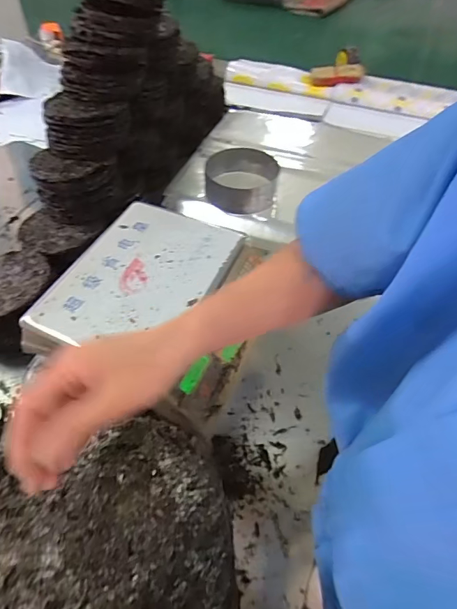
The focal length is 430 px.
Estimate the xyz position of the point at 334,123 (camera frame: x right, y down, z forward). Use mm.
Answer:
(333, -571, 1332)

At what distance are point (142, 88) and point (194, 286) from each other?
1.802ft

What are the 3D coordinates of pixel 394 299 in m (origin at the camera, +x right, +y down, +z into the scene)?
(0.111, -0.004, 0.295)

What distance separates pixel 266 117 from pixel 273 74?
26.7cm

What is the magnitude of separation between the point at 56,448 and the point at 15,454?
0.031 metres

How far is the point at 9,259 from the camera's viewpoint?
0.817 m

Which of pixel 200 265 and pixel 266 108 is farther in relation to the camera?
pixel 266 108

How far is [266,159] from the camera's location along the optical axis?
105.9 cm

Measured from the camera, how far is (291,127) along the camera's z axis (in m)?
1.279

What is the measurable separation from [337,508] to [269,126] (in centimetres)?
117.1

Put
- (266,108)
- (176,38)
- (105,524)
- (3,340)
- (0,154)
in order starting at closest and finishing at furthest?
(105,524) → (3,340) → (176,38) → (0,154) → (266,108)

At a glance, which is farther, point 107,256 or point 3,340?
point 3,340

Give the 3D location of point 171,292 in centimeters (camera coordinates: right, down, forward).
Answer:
(-8.2, -1.8, 61.1)

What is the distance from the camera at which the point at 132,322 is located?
22.77 inches

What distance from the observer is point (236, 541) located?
2.109ft

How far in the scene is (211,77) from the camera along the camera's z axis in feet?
3.892

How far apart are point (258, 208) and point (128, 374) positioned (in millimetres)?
808

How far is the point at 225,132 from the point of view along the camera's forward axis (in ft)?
3.979

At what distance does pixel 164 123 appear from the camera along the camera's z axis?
3.303ft

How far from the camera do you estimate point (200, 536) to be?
0.334 metres

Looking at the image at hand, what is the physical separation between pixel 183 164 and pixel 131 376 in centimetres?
96.5

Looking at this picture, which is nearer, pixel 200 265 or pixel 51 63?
pixel 200 265

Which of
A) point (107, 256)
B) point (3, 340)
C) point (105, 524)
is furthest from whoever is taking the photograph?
point (3, 340)
